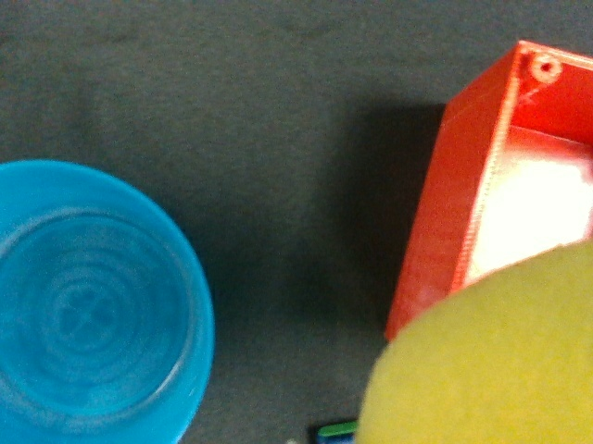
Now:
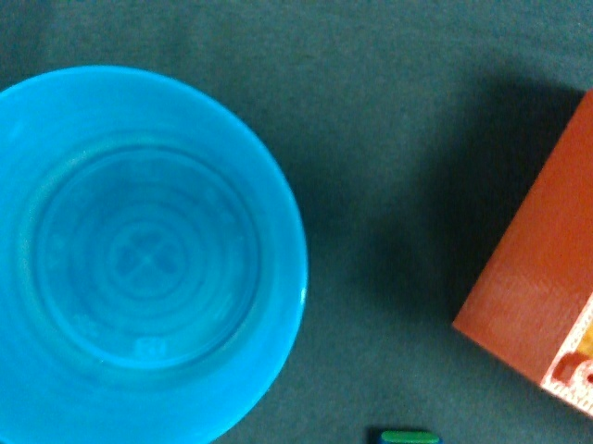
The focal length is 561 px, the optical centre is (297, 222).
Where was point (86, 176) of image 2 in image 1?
[20, 251]
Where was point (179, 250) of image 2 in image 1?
[114, 301]
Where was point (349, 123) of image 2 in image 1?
[245, 161]
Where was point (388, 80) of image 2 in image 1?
[272, 118]
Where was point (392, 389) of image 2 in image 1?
[327, 391]
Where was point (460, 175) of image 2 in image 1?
[351, 188]
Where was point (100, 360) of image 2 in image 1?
[60, 414]
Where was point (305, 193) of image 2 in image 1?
[217, 230]
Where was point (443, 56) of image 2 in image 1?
[315, 88]
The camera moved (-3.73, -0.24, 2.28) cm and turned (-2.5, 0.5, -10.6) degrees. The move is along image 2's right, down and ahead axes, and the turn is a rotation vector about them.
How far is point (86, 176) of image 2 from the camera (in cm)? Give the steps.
Match in image 1: (20, 251)
Lens distortion: small
Corrected for the turn = (20, 251) rotated by (2.5, -0.5, 10.6) degrees = (15, 175)
Shift in x = 15 - 86 = -71 px
Pixels from centre = 15 - 297 = -282 px
Depth = (focal length × move right - pixels from centre × move ahead) / shift = (561 × (-3.73) - (-282) × 2.28) / (-71) = (-2092.53 - (-642.96)) / (-71) = -1449.57 / (-71) = 20.4 cm
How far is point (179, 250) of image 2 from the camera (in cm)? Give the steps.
Match in image 1: (114, 301)
Lens distortion: small
Corrected for the turn = (114, 301) rotated by (2.5, -0.5, 10.6) degrees = (100, 241)
Shift in x = 100 - 179 = -79 px
Pixels from centre = 100 - 297 = -197 px
Depth = (focal length × move right - pixels from centre × move ahead) / shift = (561 × (-3.73) - (-197) × 2.28) / (-79) = (-2092.53 - (-449.16)) / (-79) = -1643.37 / (-79) = 20.8 cm
